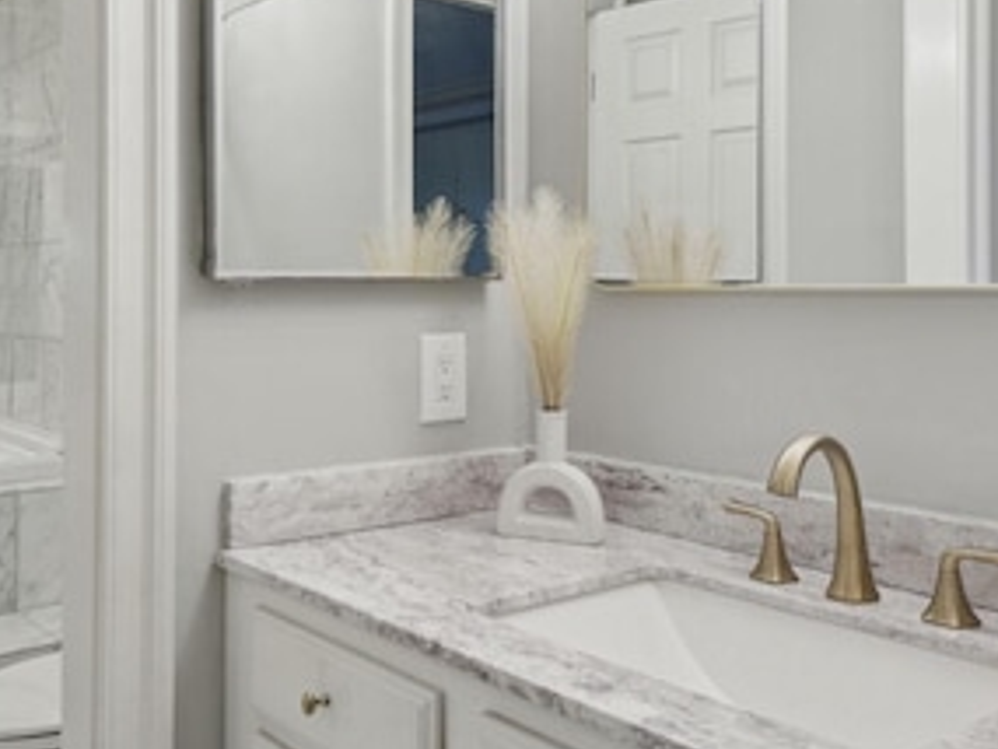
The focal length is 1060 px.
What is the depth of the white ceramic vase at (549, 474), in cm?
152.7
